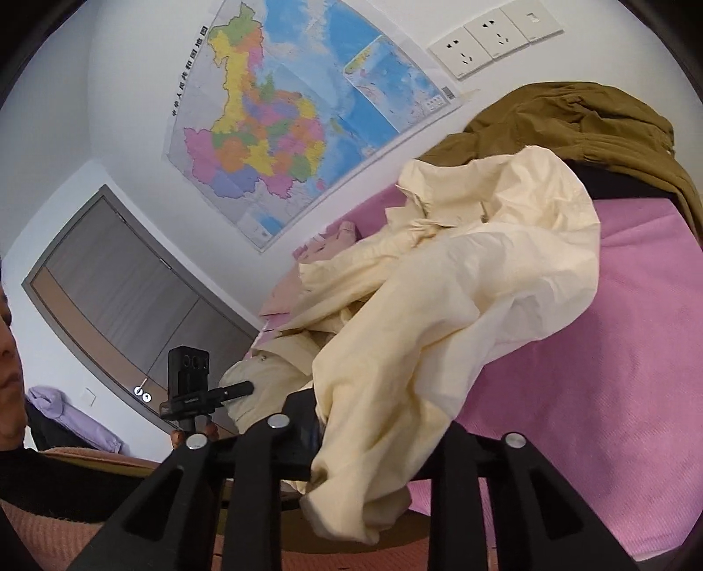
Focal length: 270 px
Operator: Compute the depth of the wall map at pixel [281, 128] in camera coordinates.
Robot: 571 mm
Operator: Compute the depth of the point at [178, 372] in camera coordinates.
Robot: 327 mm
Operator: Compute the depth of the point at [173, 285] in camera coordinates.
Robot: 1410 mm
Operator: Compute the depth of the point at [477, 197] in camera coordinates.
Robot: 306 mm
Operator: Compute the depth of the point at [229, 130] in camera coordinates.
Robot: 620 mm
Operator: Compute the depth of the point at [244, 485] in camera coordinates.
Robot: 54 mm
